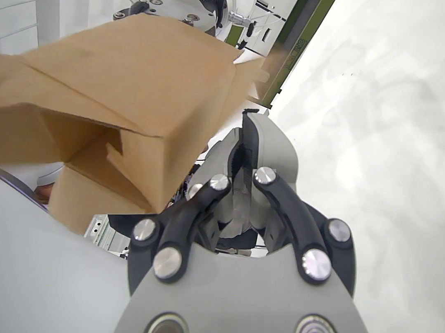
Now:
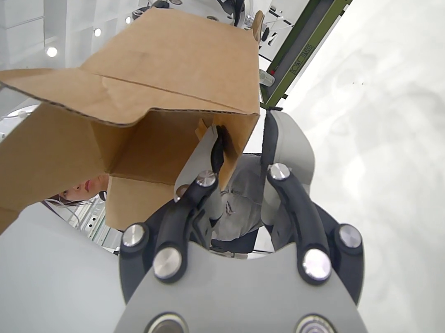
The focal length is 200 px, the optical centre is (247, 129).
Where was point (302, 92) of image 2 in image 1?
[295, 86]
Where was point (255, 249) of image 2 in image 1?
[257, 244]
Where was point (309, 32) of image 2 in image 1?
[302, 27]
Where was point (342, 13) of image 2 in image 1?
[331, 5]
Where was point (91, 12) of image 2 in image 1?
[84, 17]
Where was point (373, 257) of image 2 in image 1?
[367, 245]
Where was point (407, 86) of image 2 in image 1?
[395, 75]
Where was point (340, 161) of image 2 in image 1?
[332, 152]
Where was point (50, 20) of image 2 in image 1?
[44, 28]
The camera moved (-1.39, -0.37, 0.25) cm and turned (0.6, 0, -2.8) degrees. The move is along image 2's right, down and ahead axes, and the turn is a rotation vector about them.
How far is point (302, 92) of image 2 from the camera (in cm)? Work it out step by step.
Match in image 1: (295, 86)
Lens distortion: small
With the camera's turn undone = (295, 86) rotated by (-0.6, 0, 2.8) degrees = (297, 91)
Disparity in x = 297 - 302 = -5 px, too small to triangulate
Estimated depth ≈ 54.1 cm
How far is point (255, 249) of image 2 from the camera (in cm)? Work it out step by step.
Match in image 1: (257, 244)
Lens distortion: small
With the camera's turn undone = (257, 244) rotated by (-0.6, 0, 2.8) degrees = (251, 247)
Disparity in x = 251 - 255 = -4 px, too small to triangulate
Estimated depth ≈ 83.8 cm
